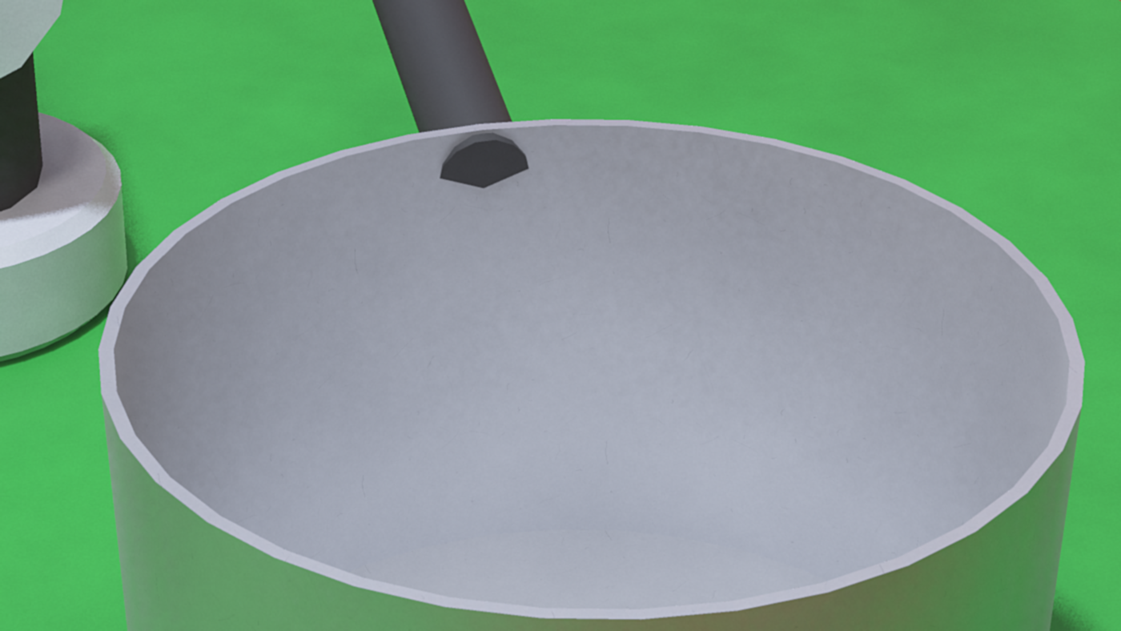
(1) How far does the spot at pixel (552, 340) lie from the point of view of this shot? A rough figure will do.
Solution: roughly 0.72 m
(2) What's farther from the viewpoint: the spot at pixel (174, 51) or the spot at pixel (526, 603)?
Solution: the spot at pixel (174, 51)
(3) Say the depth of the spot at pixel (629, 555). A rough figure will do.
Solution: roughly 0.74 m
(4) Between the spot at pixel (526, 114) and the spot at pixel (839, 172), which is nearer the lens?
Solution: the spot at pixel (839, 172)
